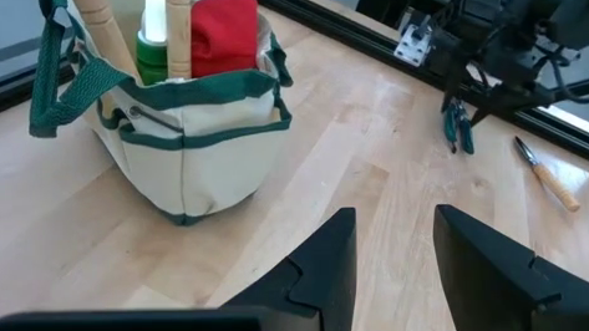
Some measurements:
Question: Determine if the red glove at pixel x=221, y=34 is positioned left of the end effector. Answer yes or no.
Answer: Yes.

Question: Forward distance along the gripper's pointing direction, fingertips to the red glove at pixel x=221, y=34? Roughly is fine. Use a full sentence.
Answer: The red glove at pixel x=221, y=34 lies ahead of the gripper tips, along the gripper axis, by 22 centimeters.

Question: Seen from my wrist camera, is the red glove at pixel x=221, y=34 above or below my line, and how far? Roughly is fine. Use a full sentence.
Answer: To bring the jaws onto the red glove at pixel x=221, y=34 vertically in the wrist view, the gripper should travel 3 centimeters up.

